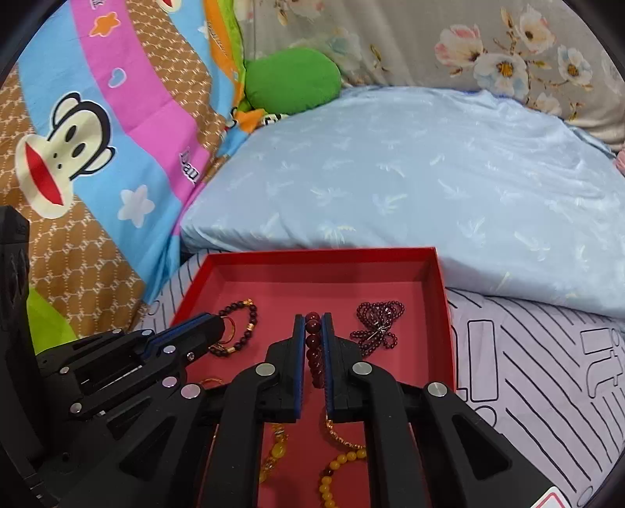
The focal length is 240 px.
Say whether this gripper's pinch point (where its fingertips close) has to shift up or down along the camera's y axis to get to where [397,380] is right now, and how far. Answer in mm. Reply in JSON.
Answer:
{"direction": "down", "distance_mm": 58}

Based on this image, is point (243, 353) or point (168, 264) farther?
point (168, 264)

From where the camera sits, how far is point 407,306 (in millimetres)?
214

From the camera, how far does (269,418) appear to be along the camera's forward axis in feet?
0.203

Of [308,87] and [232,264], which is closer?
[232,264]

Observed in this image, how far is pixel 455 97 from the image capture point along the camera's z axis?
53.6cm

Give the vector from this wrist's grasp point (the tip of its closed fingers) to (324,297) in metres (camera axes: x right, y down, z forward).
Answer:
(0.010, -0.001, 0.113)

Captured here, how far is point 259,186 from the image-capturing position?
14.07 inches

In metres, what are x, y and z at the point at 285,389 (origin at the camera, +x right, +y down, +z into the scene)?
(-0.009, 0.040, 0.069)

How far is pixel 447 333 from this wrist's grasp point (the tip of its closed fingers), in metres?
0.094

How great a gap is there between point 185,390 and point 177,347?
0.201 ft

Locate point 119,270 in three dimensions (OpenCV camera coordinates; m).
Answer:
(-0.272, 0.011, 0.259)

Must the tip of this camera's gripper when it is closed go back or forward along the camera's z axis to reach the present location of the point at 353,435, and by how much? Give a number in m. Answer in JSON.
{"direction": "forward", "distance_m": 0.019}

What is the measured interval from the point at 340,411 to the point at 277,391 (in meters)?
0.021

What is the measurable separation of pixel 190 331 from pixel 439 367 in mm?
171

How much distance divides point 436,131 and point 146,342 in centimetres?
55.1

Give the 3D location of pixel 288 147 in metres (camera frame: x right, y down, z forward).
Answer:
(-0.051, -0.236, 0.453)

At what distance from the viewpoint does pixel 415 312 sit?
0.207m

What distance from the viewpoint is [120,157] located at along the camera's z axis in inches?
10.30

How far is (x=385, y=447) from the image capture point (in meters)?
0.042

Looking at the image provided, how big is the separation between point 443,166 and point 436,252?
0.642 ft

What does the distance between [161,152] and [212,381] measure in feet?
1.173

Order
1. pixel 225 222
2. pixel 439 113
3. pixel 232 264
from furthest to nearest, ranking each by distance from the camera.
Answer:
pixel 439 113
pixel 225 222
pixel 232 264

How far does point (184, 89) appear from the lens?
13.56 inches

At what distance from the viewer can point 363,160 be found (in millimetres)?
350

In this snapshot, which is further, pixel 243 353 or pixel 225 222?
pixel 225 222

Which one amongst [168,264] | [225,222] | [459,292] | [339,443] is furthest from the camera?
[168,264]
